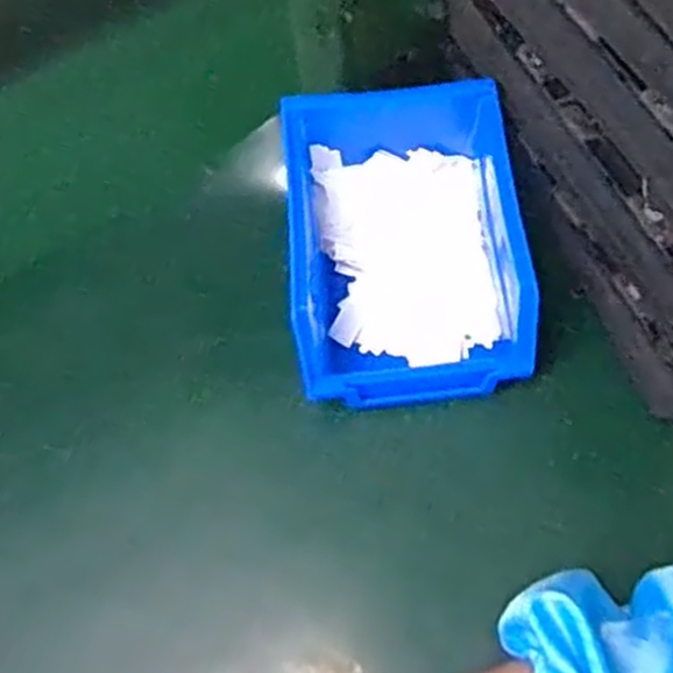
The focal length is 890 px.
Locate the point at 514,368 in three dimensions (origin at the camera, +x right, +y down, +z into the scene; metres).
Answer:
(0.082, 0.014, 0.406)

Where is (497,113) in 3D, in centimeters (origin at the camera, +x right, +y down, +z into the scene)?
(7.9, -10.9, 42.2)

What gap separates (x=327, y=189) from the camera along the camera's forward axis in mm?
464

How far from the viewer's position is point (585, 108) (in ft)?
1.177

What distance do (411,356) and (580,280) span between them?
90 mm

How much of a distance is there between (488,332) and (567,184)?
0.281ft

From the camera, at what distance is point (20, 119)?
0.533m

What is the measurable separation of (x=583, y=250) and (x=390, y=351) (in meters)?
0.105

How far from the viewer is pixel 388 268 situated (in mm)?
455

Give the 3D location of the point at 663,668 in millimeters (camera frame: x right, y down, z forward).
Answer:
(119, 120, 330)

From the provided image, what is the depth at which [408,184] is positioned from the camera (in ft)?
1.531

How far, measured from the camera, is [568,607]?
335mm

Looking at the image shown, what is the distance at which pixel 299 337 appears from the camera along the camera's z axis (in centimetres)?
38.9

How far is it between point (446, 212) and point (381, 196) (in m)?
0.035

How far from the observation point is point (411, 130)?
44.2 cm

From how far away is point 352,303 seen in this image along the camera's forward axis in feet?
1.481
